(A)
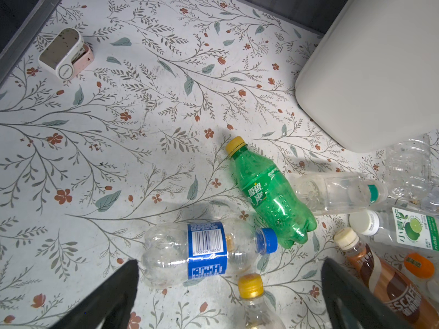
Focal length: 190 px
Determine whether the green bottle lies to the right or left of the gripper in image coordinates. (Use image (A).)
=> right
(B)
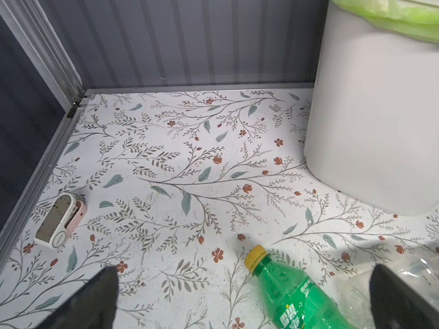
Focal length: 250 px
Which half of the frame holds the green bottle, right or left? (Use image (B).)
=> right
